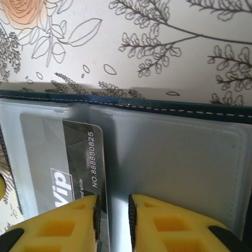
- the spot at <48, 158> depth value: 10.1 centimeters
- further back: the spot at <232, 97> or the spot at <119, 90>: The spot at <119, 90>
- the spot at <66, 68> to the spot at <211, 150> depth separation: 3.3 centimeters
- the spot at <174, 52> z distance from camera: 7.4 centimeters
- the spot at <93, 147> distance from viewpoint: 8.4 centimeters
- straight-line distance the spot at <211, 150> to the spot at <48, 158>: 7.5 centimeters
